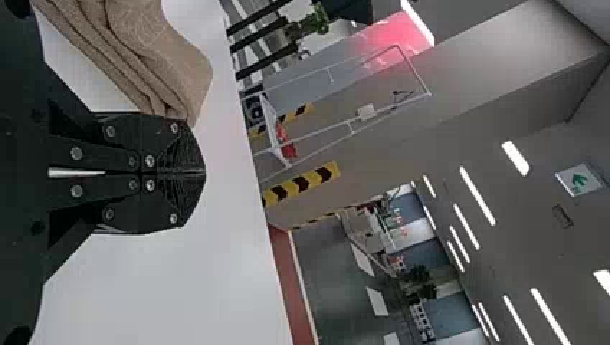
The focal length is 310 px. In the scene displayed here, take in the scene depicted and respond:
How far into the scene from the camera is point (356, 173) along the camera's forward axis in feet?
8.01

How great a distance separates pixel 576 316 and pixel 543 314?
4.467ft

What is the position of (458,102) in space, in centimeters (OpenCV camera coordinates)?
(104.1, -48.1, 218.0)

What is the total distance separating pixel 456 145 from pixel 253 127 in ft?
5.61

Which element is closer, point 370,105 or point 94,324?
point 94,324

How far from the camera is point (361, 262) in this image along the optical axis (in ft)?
23.32

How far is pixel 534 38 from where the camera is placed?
2162mm

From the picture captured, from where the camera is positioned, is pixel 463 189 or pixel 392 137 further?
pixel 463 189

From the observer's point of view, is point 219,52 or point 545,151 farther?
point 545,151

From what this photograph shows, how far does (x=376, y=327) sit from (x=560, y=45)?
520.2cm

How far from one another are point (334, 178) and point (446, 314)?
1333.7cm

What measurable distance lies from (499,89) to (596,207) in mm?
1680

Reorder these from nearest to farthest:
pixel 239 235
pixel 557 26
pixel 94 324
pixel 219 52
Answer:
pixel 94 324
pixel 239 235
pixel 219 52
pixel 557 26

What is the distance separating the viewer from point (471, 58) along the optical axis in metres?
2.27

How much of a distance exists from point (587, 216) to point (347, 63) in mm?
2704

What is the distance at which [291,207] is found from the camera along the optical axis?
2.65m

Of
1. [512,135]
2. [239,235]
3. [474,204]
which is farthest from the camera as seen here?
[474,204]

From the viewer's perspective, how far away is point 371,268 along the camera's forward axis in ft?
27.48

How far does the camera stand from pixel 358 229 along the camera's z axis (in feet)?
23.46

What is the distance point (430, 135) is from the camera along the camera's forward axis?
7.492ft

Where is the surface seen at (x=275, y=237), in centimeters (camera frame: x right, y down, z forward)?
(-32.0, 62.5, 292.8)

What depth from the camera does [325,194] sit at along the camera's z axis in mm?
2630

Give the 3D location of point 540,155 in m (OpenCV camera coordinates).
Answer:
(2.461, -0.163, 3.305)
